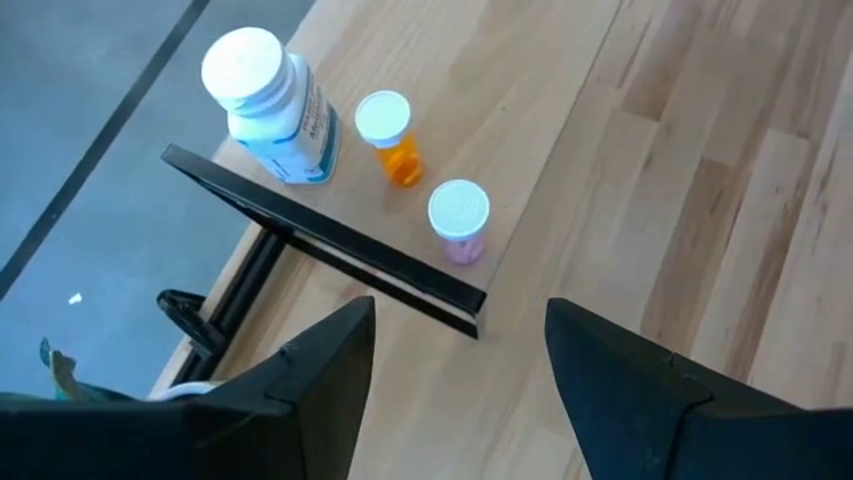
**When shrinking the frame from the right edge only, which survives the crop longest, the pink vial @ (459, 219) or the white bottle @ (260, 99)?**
the white bottle

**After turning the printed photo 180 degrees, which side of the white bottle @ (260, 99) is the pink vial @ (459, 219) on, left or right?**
left

